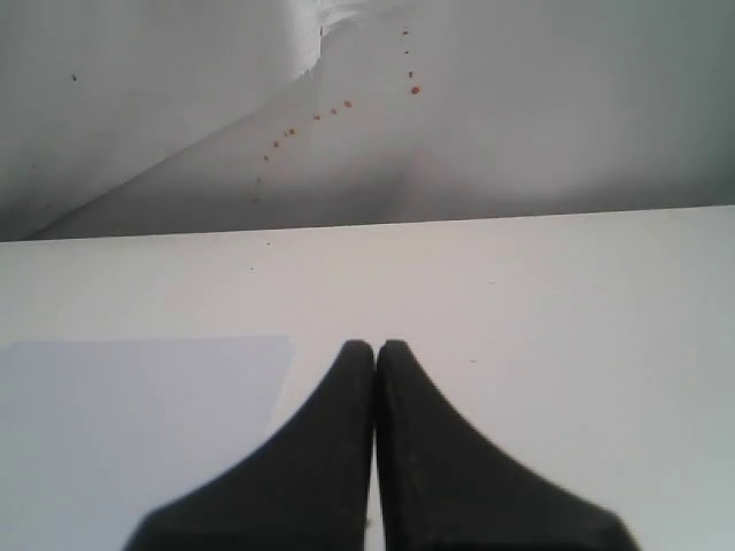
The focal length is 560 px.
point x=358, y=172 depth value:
70.7 centimetres.
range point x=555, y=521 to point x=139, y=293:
62.6 centimetres.
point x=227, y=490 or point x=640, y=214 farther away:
Point x=640, y=214.
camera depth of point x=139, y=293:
62.1 centimetres.
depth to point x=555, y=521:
5.4 centimetres.
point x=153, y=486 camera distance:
41.3 centimetres.
